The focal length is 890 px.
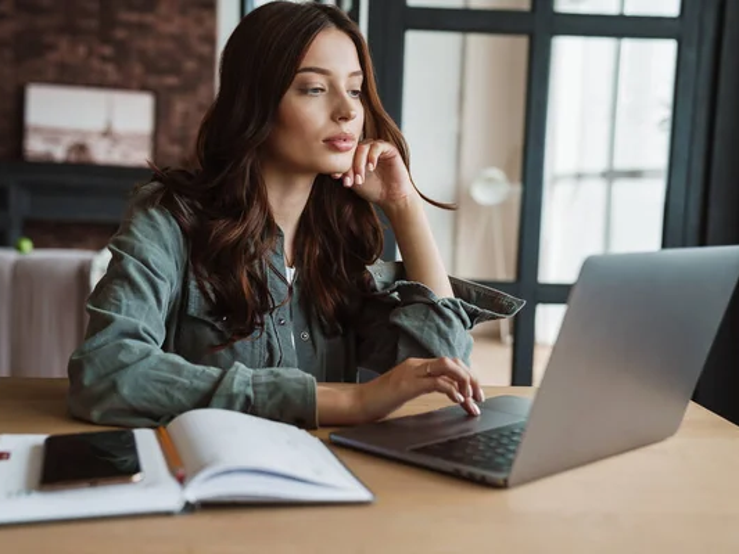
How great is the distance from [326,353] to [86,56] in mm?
5283

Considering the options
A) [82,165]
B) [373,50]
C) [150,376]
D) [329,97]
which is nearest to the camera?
[150,376]

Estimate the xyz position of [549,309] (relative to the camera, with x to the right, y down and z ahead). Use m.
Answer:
(0.46, 0.08, 2.29)

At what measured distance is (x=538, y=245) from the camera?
87.9 inches

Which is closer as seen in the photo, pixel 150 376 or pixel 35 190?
pixel 150 376

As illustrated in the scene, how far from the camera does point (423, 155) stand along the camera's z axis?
2325 mm

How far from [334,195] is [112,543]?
951mm

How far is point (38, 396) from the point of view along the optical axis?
1132 millimetres

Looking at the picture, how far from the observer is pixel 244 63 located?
1329 millimetres

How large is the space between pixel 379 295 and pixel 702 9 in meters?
1.30

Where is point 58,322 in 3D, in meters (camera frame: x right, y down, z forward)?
(-0.96, 0.14, 2.76)

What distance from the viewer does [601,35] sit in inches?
85.4

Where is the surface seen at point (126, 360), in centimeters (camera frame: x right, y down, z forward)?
(-28, 10, 101)

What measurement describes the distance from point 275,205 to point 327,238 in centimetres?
12

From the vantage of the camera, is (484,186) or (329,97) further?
(484,186)

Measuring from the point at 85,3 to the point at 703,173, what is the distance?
5.02 m

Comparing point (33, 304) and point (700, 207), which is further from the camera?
point (33, 304)

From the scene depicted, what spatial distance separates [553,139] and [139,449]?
175cm

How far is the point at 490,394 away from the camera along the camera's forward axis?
124 cm

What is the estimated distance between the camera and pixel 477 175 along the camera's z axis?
7.47ft

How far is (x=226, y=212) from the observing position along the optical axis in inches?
53.2

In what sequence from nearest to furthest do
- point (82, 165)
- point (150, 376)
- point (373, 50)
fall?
point (150, 376) < point (373, 50) < point (82, 165)

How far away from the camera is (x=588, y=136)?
8.58 feet
